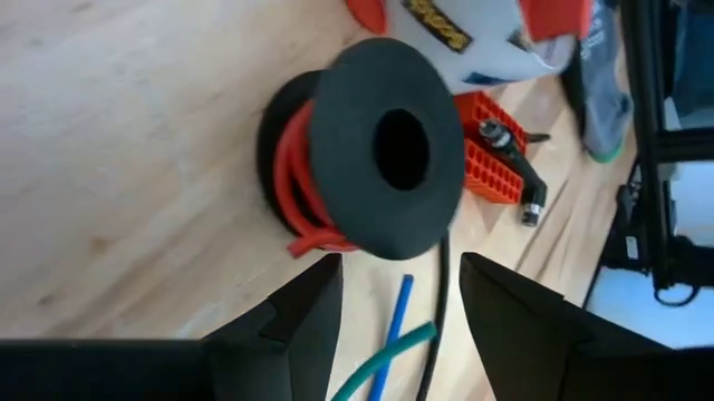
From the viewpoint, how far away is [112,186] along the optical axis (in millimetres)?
90

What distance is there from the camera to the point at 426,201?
116 millimetres

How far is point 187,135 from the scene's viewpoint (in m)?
0.102

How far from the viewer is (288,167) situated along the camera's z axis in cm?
11.3

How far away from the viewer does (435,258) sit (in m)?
0.187

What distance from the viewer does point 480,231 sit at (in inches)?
8.38

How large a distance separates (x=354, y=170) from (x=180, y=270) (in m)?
0.057

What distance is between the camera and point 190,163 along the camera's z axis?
4.05 inches

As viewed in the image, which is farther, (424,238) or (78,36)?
(424,238)

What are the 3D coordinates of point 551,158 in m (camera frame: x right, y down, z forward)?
(0.150, -0.036, 0.281)

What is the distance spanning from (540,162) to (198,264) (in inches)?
9.73

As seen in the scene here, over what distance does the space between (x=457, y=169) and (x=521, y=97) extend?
0.149m

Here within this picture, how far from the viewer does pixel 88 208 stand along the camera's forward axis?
8.7cm

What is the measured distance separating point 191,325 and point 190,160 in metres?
0.048

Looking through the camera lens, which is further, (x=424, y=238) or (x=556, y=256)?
(x=556, y=256)

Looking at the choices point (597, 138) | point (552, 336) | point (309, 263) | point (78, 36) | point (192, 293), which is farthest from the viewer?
point (597, 138)

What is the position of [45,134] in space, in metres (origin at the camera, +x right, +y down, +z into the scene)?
(-0.072, -0.016, 0.081)

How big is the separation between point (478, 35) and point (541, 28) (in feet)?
0.199

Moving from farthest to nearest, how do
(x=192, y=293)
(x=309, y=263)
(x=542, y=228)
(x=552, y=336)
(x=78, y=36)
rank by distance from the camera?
(x=542, y=228), (x=309, y=263), (x=192, y=293), (x=78, y=36), (x=552, y=336)

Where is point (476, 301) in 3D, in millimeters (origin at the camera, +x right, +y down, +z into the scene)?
(28, 24, 88)

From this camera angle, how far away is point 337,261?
95mm

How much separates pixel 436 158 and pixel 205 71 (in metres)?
0.075

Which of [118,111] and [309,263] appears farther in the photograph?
[309,263]
